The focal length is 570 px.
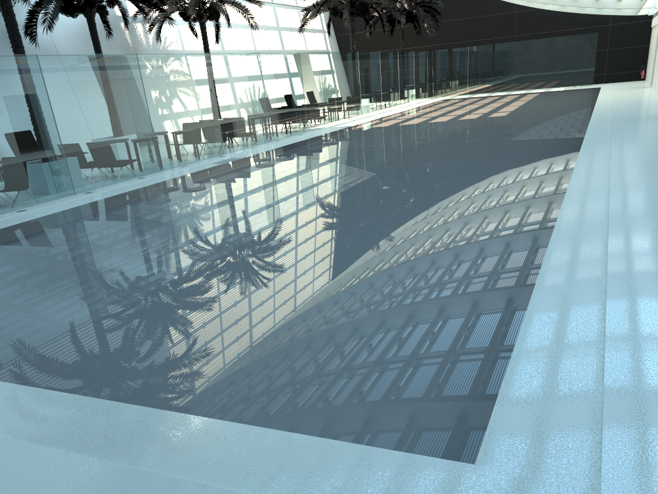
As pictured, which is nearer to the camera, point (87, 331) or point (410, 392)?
point (410, 392)

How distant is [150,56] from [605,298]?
13.1 meters

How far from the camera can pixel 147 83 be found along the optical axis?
576 inches

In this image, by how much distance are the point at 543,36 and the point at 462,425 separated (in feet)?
123

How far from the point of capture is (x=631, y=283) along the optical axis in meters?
4.70

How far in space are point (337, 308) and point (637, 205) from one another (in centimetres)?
443

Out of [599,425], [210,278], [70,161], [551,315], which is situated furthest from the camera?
[70,161]

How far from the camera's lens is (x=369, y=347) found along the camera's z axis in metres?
4.07

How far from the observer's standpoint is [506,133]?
1622cm

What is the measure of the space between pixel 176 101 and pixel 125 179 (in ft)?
9.38

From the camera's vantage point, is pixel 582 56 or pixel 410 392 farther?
pixel 582 56

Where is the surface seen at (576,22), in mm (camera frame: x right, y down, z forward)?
(14055, -12533, 35397)

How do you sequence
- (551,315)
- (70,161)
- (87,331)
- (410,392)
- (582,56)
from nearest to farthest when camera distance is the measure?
1. (410,392)
2. (551,315)
3. (87,331)
4. (70,161)
5. (582,56)

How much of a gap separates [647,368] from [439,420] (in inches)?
52.2

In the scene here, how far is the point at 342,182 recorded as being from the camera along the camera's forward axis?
11.1 meters

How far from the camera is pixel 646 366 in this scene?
337cm

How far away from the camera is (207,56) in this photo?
662 inches

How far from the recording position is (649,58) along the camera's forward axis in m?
33.7

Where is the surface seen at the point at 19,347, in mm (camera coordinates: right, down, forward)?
(-2571, 823, 4688)

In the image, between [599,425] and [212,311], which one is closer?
[599,425]

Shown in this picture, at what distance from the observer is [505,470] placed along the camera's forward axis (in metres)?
2.60

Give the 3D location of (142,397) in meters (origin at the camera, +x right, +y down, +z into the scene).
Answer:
(-1.22, 0.98, 3.65)

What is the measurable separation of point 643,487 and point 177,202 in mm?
9530
